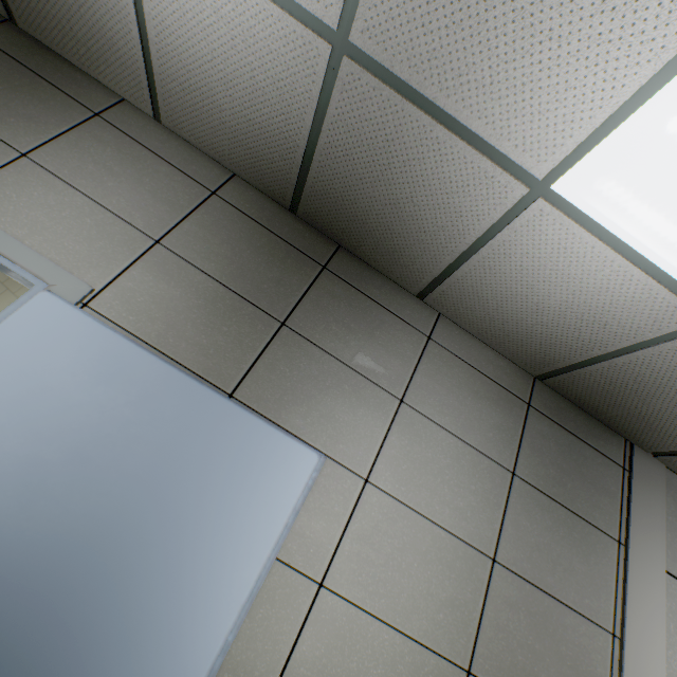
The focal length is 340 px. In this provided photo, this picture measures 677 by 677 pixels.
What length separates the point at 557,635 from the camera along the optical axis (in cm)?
176

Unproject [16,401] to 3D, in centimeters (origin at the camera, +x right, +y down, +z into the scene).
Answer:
(-124, 24, 130)

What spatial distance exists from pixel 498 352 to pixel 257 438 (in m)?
1.73

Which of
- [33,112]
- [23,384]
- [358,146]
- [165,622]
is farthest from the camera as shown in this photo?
[33,112]

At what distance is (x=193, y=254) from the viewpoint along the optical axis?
6.22 ft

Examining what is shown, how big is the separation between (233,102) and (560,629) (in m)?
3.25

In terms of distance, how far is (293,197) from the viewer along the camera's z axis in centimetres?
211

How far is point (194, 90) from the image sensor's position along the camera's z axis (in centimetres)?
183

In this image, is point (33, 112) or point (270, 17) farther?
point (33, 112)

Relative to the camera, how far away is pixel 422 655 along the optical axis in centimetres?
153

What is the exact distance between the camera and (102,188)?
1.87 m

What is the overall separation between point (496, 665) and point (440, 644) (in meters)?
0.31

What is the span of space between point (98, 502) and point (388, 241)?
183cm

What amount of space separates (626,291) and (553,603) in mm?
1664

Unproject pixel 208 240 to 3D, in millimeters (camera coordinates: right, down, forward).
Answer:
(-750, -566, 1958)

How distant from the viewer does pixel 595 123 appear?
1.17 metres

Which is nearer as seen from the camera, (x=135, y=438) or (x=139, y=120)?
(x=135, y=438)

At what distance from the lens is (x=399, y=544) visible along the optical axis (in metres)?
1.67

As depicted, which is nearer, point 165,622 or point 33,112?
point 165,622

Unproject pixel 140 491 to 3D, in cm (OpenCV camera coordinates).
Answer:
(-75, 58, 128)

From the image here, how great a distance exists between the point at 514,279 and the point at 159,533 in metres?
1.99

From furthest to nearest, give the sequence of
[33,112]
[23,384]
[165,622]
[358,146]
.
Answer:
[33,112] > [358,146] > [23,384] > [165,622]

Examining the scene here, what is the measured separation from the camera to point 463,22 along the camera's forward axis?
3.72 ft
